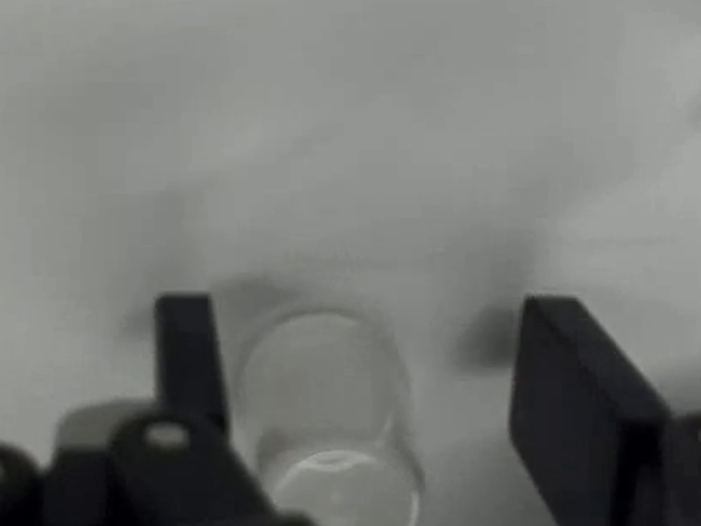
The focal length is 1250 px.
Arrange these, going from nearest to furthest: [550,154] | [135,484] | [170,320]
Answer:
[135,484], [170,320], [550,154]

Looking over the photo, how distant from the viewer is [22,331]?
0.176m

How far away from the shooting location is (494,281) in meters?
0.181

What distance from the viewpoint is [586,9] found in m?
0.169

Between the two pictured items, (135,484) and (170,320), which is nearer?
(135,484)

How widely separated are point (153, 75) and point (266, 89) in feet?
0.050

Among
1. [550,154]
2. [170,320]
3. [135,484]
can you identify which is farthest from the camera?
[550,154]

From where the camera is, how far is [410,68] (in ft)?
0.557

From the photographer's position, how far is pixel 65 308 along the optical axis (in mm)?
176

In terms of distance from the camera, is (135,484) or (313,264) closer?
(135,484)

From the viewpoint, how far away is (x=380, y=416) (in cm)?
16.9

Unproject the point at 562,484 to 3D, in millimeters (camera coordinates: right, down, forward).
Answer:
(25, 26, 157)

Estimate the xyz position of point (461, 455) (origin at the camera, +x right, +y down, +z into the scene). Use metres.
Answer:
(0.016, 0.028, 0.190)

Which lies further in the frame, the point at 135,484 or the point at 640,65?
the point at 640,65

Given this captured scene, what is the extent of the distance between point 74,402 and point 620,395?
0.259ft

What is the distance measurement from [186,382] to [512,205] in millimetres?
59

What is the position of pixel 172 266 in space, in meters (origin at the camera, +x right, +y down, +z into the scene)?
(-0.025, 0.001, 0.175)

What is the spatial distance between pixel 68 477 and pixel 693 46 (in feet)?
0.329

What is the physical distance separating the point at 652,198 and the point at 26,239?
86 millimetres

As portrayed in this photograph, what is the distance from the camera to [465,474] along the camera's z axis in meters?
0.191

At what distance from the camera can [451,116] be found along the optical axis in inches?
6.79

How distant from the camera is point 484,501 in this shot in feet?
0.634
